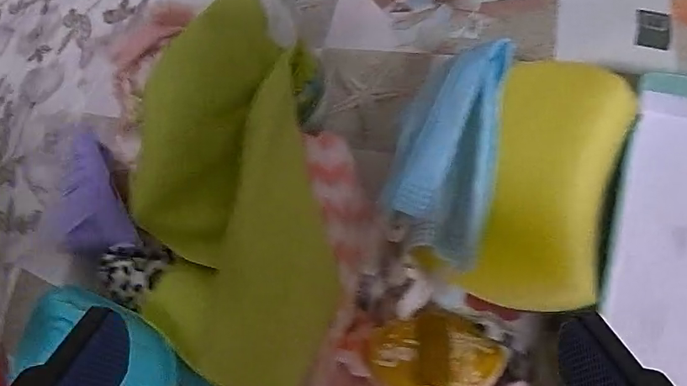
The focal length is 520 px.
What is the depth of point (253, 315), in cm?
15.1
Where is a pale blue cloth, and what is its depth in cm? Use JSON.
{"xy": [443, 171], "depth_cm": 17.7}
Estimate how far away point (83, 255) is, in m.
0.297
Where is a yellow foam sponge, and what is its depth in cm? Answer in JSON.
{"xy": [564, 115], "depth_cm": 18.0}
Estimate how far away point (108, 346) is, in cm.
9.3
